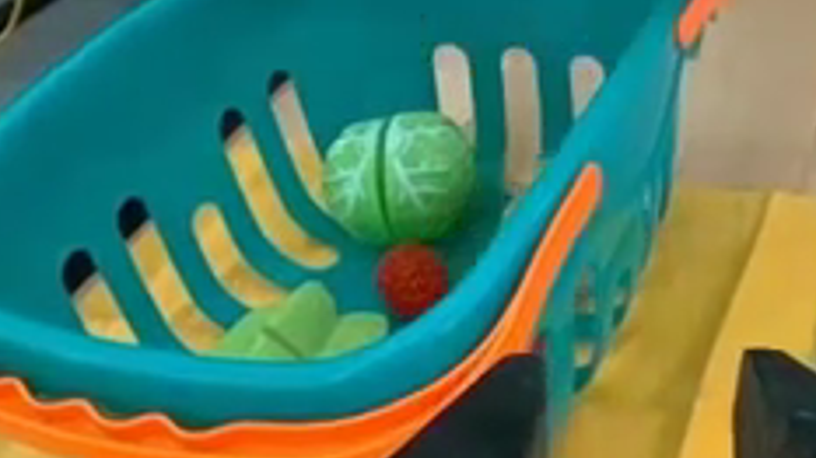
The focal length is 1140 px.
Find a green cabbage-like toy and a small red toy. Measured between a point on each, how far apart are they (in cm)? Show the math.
Green cabbage-like toy: at (397, 162), depth ≈ 37.5 cm
Small red toy: at (411, 267), depth ≈ 35.5 cm
Gap in the image plane ≈ 3.4 cm
Depth gap = 37.5 − 35.5 = 2.0 cm
Straight-line distance = √(gap in the image plane² + depth gap²) = √(3.4² + 2.0²) = 3.9 cm
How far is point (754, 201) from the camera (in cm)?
39.4
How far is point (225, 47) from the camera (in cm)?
36.8
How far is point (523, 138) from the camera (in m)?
0.42
